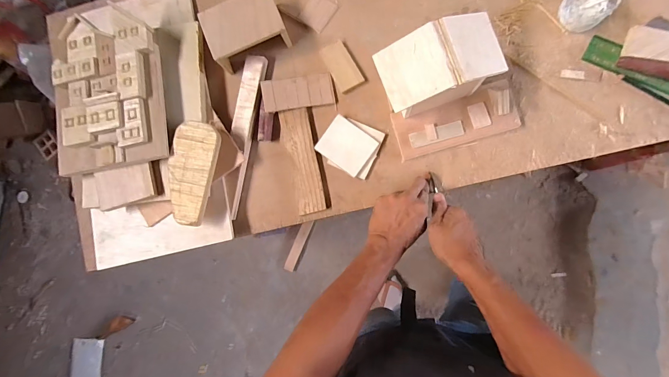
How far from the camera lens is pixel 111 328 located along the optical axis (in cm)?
134.9

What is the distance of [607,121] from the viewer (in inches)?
20.38

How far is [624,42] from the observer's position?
20.18 inches

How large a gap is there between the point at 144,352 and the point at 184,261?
0.403 meters

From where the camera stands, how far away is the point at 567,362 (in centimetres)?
33.0

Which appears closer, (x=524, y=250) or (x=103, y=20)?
(x=103, y=20)

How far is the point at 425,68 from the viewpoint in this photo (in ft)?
1.387

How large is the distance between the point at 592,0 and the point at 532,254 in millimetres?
995

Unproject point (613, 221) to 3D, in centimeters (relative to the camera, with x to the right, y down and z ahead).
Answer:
(102.7, 12.2, 118.0)

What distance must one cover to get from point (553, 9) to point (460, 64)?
27.6cm

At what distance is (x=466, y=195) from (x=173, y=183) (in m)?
1.089

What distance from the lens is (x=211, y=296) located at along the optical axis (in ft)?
4.504

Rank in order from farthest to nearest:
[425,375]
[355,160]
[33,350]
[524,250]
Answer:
1. [33,350]
2. [524,250]
3. [355,160]
4. [425,375]

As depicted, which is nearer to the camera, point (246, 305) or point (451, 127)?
point (451, 127)

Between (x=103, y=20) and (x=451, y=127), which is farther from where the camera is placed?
(x=103, y=20)

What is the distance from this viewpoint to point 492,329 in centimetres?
39.5

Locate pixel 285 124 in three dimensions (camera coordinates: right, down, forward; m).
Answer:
(-0.087, -0.115, 0.572)

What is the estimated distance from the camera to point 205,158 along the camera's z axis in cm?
52.8

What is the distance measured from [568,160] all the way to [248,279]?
119.7 centimetres

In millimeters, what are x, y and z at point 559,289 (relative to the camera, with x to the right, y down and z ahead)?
(850, 382, 1211)

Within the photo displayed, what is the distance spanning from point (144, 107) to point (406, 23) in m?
0.466

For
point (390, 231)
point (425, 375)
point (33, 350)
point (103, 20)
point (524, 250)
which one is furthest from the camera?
point (33, 350)

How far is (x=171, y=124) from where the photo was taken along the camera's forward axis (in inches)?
21.38
